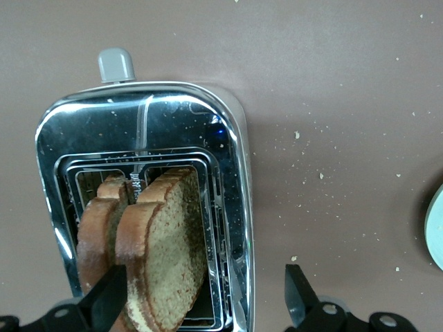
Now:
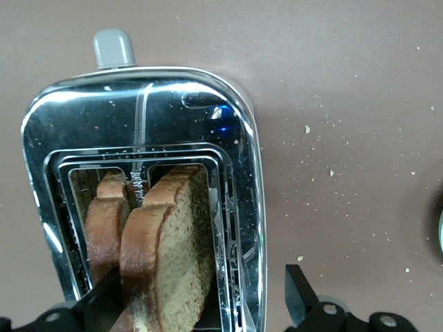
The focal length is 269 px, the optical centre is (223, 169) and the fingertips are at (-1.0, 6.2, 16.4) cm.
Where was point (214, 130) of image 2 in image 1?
[203, 136]
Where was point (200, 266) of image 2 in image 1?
[193, 260]
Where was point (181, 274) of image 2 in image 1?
[172, 264]
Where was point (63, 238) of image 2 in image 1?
[70, 234]
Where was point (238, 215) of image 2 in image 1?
[225, 211]
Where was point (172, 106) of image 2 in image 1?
[165, 115]
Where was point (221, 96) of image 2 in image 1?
[209, 107]
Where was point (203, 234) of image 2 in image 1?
[196, 231]
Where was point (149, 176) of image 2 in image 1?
[147, 177]
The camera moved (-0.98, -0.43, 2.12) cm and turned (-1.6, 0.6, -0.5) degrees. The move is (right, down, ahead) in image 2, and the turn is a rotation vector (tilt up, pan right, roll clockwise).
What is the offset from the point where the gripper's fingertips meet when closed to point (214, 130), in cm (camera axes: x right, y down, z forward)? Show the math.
Match in image 1: (203, 136)
Lens distortion: small
Corrected for the turn = (203, 136) rotated by (1.6, -0.6, 0.5) degrees = (200, 128)
Disparity in x = 200 - 214 = -14 px
Pixels from centre = 200 - 223 = -23 px
Depth = (focal length * move right - pixels from centre * move ahead) / disparity = (269 * (-0.98) - (-23) * 2.12) / (-14) = (-263.62 - (-48.76)) / (-14) = -214.86 / (-14) = 15.3 cm
Right of the camera = (x - centre x) * depth / focal length = (214 - 223) * 15.3 / 269 = -0.5 cm
Down from the camera = (y - centre y) * depth / focal length = (130 - 169) * 15.3 / 269 = -2.2 cm
Offset = (right, down, depth) - fingertips = (-0.5, -2.2, 15.3) - (-1.0, 6.2, 16.4) = (0.5, -8.4, -1.1) cm
Between the fingers? no
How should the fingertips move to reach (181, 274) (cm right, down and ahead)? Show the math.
Match in image 1: (172, 264)
Lens distortion: small
Corrected for the turn = (172, 264) rotated by (1.6, -0.6, 0.5) degrees = (169, 255)
Disparity in y = 255 - 274 = -19 px
Pixels from centre = 255 - 169 = 86 px
Depth = (focal length * move down - pixels from centre * move ahead) / disparity = (269 * (-0.43) - 86 * 2.12) / (-19) = (-115.67 - 182.32) / (-19) = -297.99 / (-19) = 15.7 cm
Right of the camera = (x - centre x) * depth / focal length = (181 - 223) * 15.7 / 269 = -2.5 cm
Down from the camera = (y - centre y) * depth / focal length = (274 - 169) * 15.7 / 269 = 6.1 cm
Offset = (right, down, depth) - fingertips = (-2.5, 6.1, 15.7) - (-1.0, 6.2, 16.4) = (-1.5, -0.1, -0.7) cm
Between the fingers? yes
